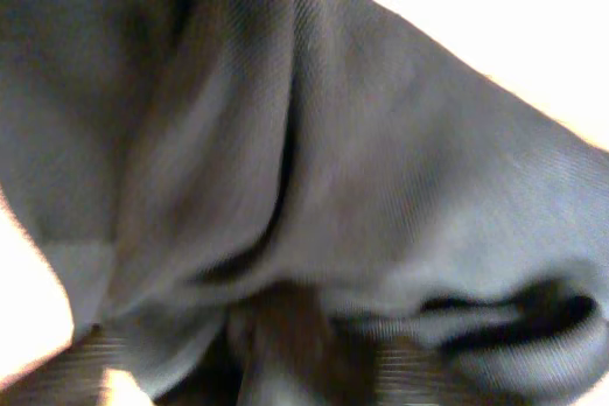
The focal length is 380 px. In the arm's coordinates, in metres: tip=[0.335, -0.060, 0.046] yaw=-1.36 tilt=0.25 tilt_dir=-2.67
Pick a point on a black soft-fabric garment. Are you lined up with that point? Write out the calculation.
Black soft-fabric garment: pixel (323, 225)
Spot straight below the gripper: (245, 285)
Gap right in the picture ≈ 0.021 m
Gap up in the picture ≈ 0.018 m
Picture right, in the arm's axes = (cos(yaw), sin(yaw)) = (cos(-1.36), sin(-1.36)) = (0.209, -0.978)
Picture up, in the arm's axes = (-sin(yaw), cos(yaw)) = (0.978, 0.209)
Move = gap right × picture right + gap up × picture up = 0.021 × (0.209, -0.978) + 0.018 × (0.978, 0.209) = (0.022, -0.017) m
Goal = tip + move = (0.335, -0.060) + (0.022, -0.017) = (0.357, -0.077) m
Distance to move = √(0.022² + (-0.017)²) = 0.028 m
Lined up (within 0.02 m)? 0.028 ≥ 0.02, so no
